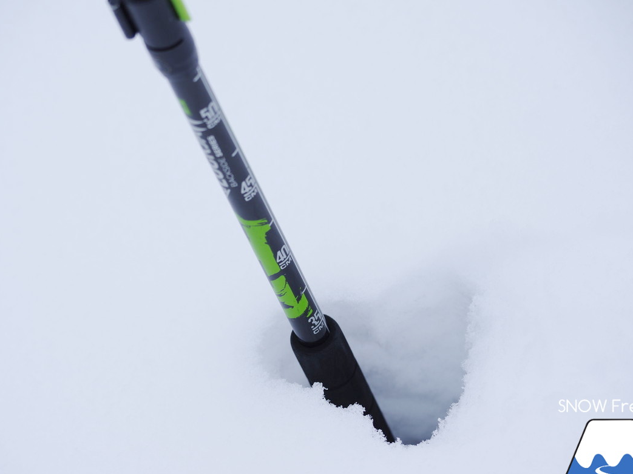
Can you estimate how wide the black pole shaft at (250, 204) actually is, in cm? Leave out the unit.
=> 1.7
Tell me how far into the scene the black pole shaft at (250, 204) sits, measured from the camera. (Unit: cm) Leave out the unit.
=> 28.8
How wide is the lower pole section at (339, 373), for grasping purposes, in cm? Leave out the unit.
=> 2.7
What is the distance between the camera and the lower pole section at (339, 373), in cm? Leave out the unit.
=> 35.6
